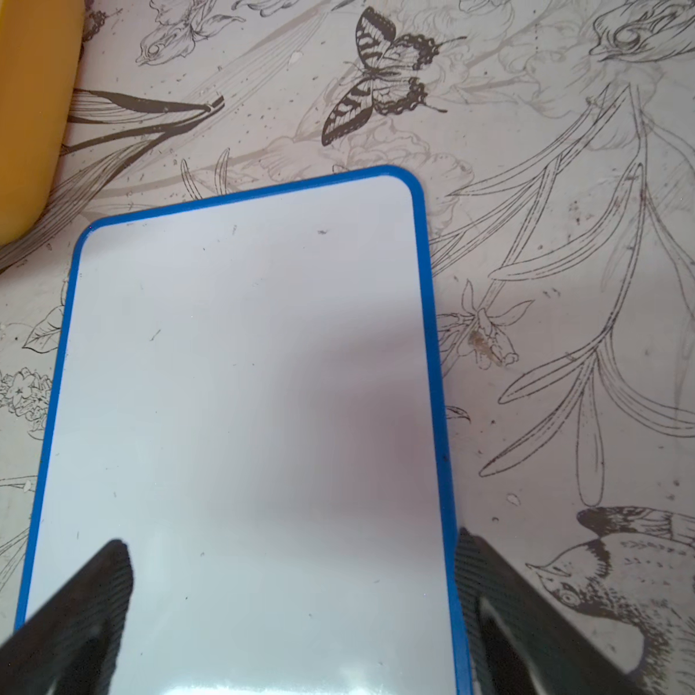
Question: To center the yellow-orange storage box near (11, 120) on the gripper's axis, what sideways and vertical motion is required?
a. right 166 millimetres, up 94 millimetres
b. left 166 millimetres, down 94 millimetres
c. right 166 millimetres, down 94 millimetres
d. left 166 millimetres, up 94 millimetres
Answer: d.

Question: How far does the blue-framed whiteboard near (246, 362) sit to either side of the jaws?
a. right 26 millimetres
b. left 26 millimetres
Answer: b.

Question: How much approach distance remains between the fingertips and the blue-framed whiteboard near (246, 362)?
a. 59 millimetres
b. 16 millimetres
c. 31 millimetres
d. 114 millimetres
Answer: d.

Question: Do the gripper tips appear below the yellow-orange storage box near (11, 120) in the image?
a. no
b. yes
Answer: b.

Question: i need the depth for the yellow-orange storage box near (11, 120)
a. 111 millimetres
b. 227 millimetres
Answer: b.

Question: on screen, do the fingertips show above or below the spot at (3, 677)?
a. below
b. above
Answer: b.

